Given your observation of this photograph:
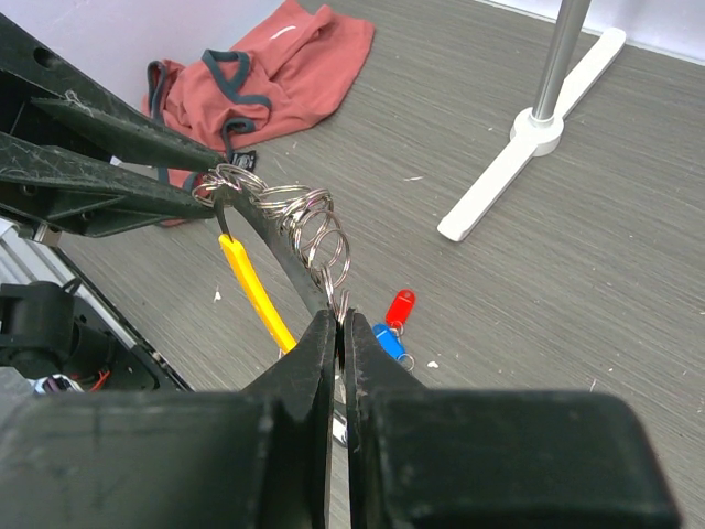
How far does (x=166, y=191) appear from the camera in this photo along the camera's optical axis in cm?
18.8

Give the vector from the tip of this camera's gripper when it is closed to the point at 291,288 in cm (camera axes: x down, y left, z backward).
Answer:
(0.5, 6.5, -37.9)

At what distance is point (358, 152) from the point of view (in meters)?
0.594

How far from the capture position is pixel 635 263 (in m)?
0.453

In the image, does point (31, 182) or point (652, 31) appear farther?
point (652, 31)

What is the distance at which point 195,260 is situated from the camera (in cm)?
57.8

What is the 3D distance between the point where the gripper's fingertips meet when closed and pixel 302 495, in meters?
0.087

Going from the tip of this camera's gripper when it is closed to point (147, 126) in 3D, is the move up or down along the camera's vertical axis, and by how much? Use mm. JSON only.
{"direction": "up", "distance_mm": 80}

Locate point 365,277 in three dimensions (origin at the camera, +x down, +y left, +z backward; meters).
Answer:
(0.009, -0.022, -0.514)

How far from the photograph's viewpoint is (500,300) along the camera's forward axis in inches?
18.41

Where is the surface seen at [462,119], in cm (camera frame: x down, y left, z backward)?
(-20.2, -15.6, -58.0)

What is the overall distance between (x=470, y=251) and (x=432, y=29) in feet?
1.276

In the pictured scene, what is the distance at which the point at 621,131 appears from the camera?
0.521 meters

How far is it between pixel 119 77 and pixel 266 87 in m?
0.238

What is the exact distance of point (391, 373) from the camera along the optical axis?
89 millimetres

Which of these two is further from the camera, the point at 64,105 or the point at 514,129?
the point at 514,129

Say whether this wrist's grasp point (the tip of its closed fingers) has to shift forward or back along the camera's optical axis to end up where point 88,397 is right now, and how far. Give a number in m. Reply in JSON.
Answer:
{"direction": "back", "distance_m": 0.115}

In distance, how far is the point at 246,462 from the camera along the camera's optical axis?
0.126 feet

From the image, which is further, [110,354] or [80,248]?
[80,248]

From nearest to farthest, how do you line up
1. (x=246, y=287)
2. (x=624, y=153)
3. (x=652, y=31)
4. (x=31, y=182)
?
1. (x=31, y=182)
2. (x=246, y=287)
3. (x=624, y=153)
4. (x=652, y=31)

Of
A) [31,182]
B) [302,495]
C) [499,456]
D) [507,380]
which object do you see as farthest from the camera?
[507,380]

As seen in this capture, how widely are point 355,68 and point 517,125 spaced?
0.267 meters

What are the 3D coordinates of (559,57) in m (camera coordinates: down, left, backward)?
(-0.210, -0.210, -0.424)

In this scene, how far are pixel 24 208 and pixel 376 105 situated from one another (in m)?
0.518

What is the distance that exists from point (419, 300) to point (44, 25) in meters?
0.615

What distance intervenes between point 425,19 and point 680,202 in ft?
1.483

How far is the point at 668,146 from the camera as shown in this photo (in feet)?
1.641
